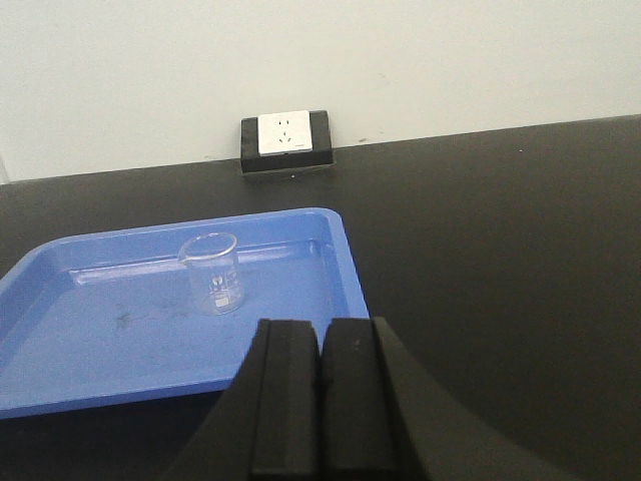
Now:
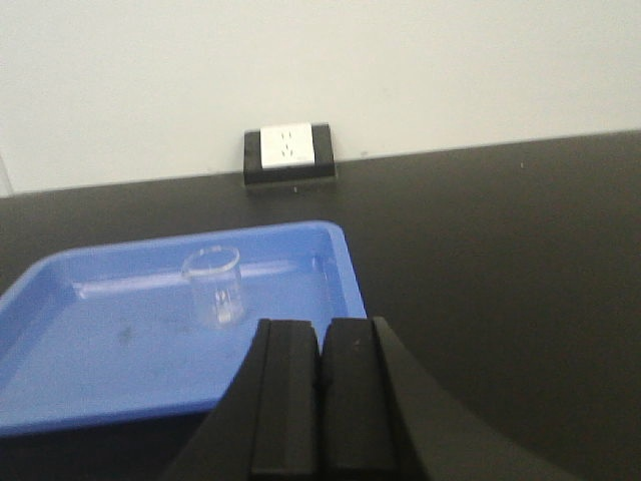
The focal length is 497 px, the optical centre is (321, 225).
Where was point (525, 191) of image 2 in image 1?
[523, 178]
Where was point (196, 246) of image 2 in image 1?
[193, 232]
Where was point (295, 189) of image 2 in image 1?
[293, 176]
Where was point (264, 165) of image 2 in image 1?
[262, 152]
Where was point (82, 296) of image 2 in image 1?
[79, 281]
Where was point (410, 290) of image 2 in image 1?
[408, 274]
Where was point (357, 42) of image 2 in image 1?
[354, 28]
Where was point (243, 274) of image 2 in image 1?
[241, 259]
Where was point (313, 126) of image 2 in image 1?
[311, 114]
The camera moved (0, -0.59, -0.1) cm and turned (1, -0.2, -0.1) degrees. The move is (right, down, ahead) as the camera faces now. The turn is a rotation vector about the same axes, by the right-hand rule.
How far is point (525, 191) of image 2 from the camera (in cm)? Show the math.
Match in image 1: (523, 178)
Lens distortion: small
Without the rotation = (523, 178) rotated by (-1, 0.2, 0.1) degrees = (525, 187)
Parallax in y = 187 - 191 = -4 px, too small to triangulate
Estimated depth ≈ 66.1 cm
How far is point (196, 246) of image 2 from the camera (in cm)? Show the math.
Match in image 1: (193, 232)
Lens distortion: small
Without the rotation = (193, 232) rotated by (-1, 0.2, 0.1) degrees = (195, 240)
Parallax in y = 240 - 246 = -6 px, too small to triangulate
Estimated depth ≈ 54.4 cm
